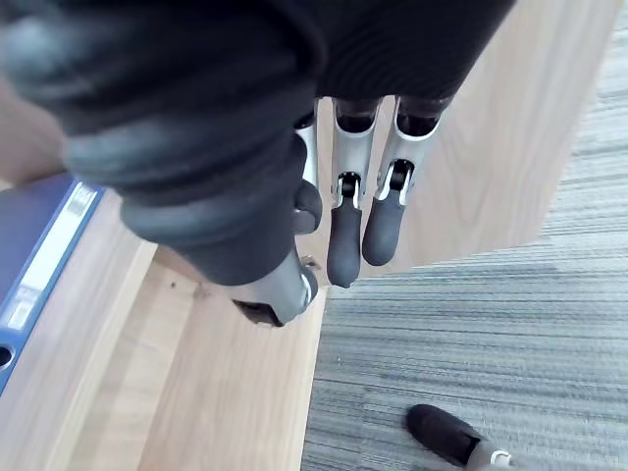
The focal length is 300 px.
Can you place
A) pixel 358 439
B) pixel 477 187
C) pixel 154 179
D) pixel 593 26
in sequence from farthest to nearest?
1. pixel 358 439
2. pixel 477 187
3. pixel 593 26
4. pixel 154 179

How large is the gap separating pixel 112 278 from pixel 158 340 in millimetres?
404

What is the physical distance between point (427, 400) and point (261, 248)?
58.9 centimetres

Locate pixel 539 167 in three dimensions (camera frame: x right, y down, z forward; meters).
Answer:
(0.298, -0.103, 0.372)

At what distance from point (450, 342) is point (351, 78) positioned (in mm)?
605

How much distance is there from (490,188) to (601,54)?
17.6 cm

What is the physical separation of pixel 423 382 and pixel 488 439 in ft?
0.41

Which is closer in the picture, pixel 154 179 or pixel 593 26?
pixel 154 179

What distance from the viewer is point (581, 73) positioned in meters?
0.27

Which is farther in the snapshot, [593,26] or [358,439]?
[358,439]

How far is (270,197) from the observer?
0.07 meters

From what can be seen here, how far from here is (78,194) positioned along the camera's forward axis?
365mm

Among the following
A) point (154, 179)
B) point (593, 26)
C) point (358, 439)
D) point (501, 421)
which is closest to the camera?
point (154, 179)

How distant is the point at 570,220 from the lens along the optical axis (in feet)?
1.85

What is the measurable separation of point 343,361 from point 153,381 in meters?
0.42

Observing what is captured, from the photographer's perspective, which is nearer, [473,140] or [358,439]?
[473,140]

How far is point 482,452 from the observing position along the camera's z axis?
46.3cm

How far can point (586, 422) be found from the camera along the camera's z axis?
0.43 meters

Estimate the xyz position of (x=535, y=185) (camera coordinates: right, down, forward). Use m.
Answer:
(0.316, -0.086, 0.402)

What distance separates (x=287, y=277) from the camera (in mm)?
98

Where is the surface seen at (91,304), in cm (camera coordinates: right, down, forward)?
(-22.7, 6.0, 31.4)

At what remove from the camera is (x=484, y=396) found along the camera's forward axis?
19.84 inches

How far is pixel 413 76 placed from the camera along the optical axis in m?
0.07
